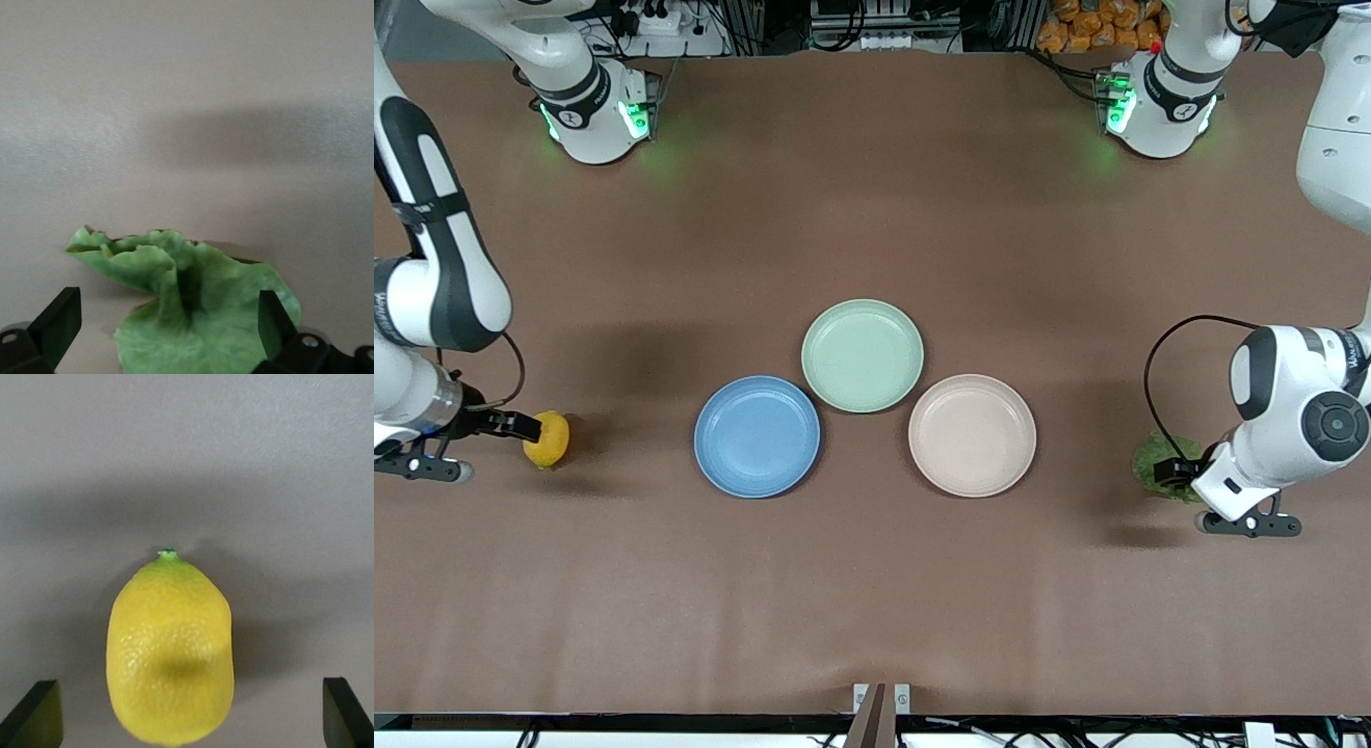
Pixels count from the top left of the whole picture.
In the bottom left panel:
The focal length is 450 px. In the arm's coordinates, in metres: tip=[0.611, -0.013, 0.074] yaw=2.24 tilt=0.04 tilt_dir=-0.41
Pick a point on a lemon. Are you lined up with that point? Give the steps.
Lemon: pixel (170, 649)
Spot straight below the gripper: (198, 653)
Gap right in the image ~ -0.012 m
Gap up in the image ~ 0.002 m
Image right, in the arm's axes = (cos(yaw), sin(yaw)) = (cos(2.24), sin(2.24)) = (-0.620, 0.784)
Image up, in the arm's axes = (-sin(yaw), cos(yaw)) = (-0.784, -0.620)
Move = gap right * image right + gap up * image up = -0.012 * (-0.620, 0.784) + 0.002 * (-0.784, -0.620) = (0.006, -0.011) m
Goal = tip + move = (0.611, -0.013) + (0.006, -0.011) = (0.617, -0.024) m
Distance to move = sqrt(0.006**2 + (-0.011)**2) = 0.013 m
Lined up (within 0.02 m)? 0.013 < 0.02, so yes
